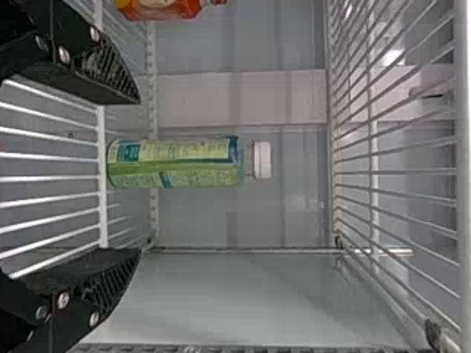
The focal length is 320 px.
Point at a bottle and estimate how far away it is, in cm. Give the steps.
Position in the image: (211, 162)
Edge pixels: (108, 165), (270, 161)
Size in pixels = sqrt((270 - 108)^2 + (165 - 161)^2) = 162 px
Actual size ≈ 17.2 cm
Distance from the camera = focal length * actual size / size in pixels = 320 * 17.2 / 162 = 34.0 cm
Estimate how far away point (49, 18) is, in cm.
11.5
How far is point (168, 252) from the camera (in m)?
0.470
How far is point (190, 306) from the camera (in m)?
0.275
